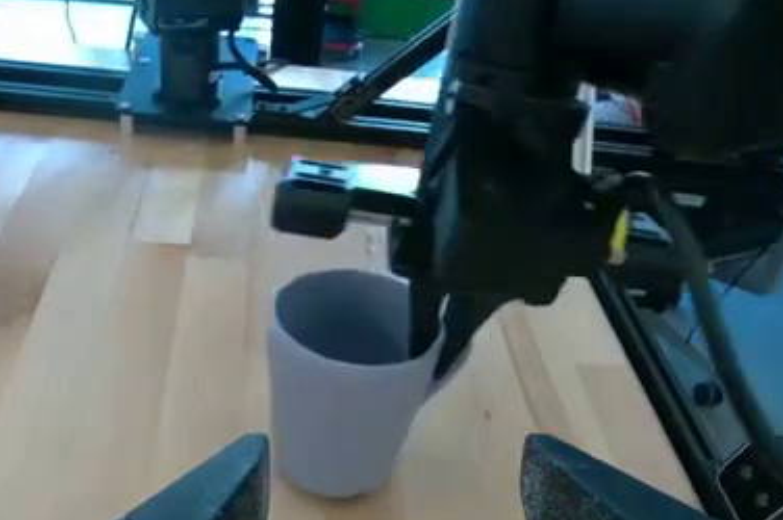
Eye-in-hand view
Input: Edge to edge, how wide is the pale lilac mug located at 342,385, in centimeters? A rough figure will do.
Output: 8 cm.
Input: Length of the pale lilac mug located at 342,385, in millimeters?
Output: 124 mm.
